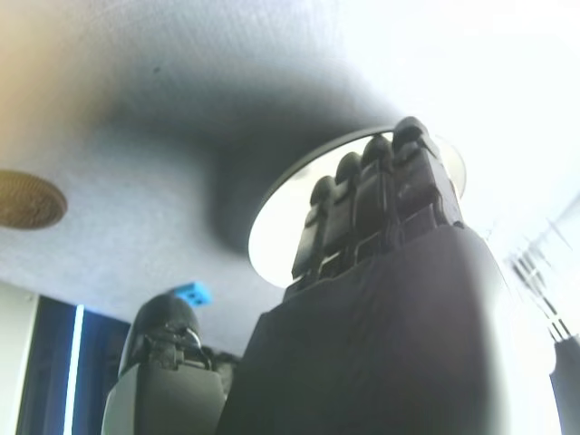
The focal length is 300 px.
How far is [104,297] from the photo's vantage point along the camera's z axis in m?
0.283

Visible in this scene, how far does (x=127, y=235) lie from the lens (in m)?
0.222

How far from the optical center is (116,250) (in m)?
0.233

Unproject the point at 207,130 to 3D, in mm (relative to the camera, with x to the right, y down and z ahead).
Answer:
(-59, -57, 170)

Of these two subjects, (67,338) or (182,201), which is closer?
(182,201)

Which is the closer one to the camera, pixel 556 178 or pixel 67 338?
pixel 556 178

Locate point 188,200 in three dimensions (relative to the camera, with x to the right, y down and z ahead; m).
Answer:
(-0.085, -0.022, 0.210)

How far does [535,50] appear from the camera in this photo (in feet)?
0.625

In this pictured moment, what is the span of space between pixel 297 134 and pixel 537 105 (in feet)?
0.654

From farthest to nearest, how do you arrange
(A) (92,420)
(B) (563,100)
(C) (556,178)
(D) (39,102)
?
(A) (92,420), (C) (556,178), (B) (563,100), (D) (39,102)

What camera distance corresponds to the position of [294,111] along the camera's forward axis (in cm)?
17.6

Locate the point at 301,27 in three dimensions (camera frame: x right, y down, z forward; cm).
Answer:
(-0.4, -9.6, 14.0)

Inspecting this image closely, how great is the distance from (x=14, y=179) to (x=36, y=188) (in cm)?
1.1

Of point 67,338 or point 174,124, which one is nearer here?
point 174,124

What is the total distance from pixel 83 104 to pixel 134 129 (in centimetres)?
2.4

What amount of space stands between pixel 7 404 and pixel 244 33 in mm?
533

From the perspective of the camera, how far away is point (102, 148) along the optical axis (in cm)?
16.0

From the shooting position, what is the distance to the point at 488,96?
0.211 metres

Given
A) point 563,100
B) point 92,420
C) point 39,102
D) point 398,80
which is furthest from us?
point 92,420

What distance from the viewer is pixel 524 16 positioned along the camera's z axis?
0.553 ft

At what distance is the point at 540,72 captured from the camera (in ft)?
0.678

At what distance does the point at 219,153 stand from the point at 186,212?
6.0cm

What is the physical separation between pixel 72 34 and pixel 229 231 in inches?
6.36
